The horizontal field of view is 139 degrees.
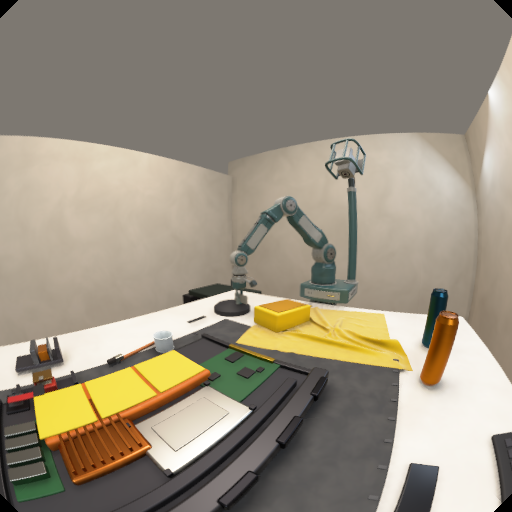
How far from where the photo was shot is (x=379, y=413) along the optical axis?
0.292m

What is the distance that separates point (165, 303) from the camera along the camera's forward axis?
210.8 cm

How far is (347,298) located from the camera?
1007mm

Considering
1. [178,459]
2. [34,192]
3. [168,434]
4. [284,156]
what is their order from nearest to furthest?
[178,459]
[168,434]
[34,192]
[284,156]

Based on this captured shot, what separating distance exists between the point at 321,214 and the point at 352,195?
45.35 inches

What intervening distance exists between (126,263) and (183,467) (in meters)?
1.925

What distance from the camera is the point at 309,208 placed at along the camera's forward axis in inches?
90.34

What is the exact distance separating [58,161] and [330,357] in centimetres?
220.6

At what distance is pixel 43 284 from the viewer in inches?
41.49

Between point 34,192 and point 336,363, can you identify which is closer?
point 336,363

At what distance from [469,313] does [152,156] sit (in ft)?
12.097

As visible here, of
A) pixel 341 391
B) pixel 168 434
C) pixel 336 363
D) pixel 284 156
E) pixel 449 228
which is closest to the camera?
pixel 168 434

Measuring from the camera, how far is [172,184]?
2101 mm

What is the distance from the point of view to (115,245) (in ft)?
5.336

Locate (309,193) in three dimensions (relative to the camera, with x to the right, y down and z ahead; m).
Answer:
(0.610, -0.713, 2.277)

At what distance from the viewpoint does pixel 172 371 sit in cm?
40.1

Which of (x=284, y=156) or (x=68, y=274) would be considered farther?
(x=284, y=156)

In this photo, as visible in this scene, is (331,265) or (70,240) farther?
(70,240)

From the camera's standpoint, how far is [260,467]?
184 millimetres

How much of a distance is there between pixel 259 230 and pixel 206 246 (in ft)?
5.737

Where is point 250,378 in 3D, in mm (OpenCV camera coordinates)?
(-13, 283, 431)

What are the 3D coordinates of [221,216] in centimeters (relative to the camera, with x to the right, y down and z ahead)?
(-46.5, -53.3, 278.0)

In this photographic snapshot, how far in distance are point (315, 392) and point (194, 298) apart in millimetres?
1564
